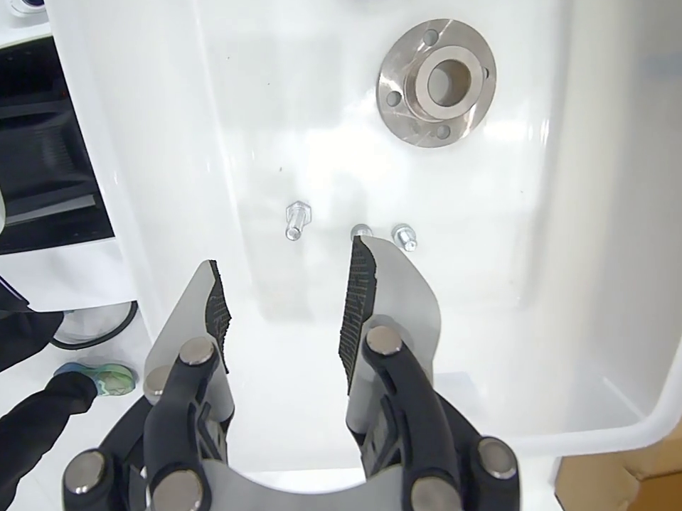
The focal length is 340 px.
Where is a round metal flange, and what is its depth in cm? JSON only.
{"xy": [450, 52], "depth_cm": 14.0}
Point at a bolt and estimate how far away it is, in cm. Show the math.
Location: (298, 213)
Edges: (297, 240), (299, 201)
Span in the image = √((299 − 297)² + (240 − 201)²) = 39 px
Physical span ≈ 2.2 cm
Distance = focal length × physical span / span in the image = 340 × 2.2 / 39 = 19.2 cm
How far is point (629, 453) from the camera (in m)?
0.19
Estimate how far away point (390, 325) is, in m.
0.10
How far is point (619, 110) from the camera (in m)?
0.16
